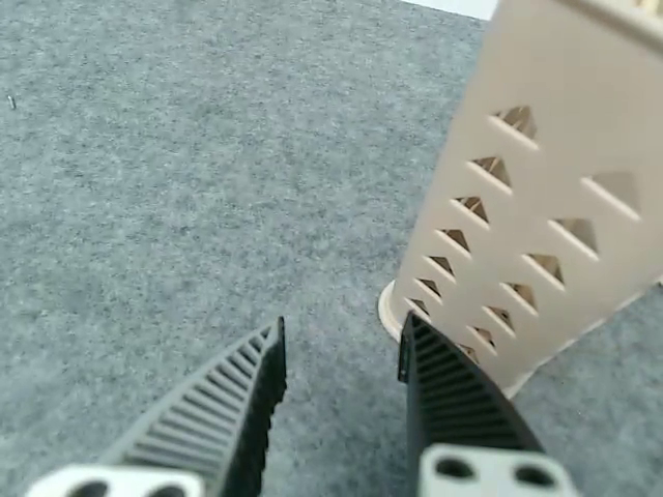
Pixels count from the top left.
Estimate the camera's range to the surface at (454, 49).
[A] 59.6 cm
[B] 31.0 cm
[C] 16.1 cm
B
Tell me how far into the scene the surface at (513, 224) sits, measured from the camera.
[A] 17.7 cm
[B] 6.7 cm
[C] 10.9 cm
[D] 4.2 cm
C
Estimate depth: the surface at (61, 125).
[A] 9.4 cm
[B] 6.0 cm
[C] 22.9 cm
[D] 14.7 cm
C
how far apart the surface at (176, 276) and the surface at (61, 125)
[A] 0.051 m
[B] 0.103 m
B
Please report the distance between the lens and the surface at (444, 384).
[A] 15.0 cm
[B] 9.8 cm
B
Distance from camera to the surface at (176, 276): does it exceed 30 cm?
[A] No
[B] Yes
A
